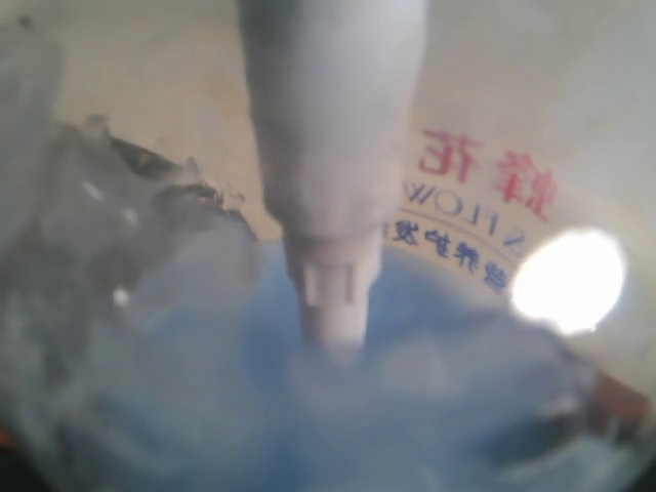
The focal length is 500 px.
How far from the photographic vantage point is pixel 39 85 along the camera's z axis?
0.323 metres

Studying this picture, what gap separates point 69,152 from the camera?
0.277 metres

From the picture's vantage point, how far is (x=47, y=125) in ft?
0.921

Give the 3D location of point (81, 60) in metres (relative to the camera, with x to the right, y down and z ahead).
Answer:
(-0.167, -0.113, 0.348)

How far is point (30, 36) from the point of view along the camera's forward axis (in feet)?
1.166

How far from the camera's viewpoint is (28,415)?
0.608ft

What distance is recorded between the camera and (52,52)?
34.7 cm

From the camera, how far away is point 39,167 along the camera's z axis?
0.885 feet

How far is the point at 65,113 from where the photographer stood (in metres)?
0.293

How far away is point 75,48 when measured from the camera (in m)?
0.356
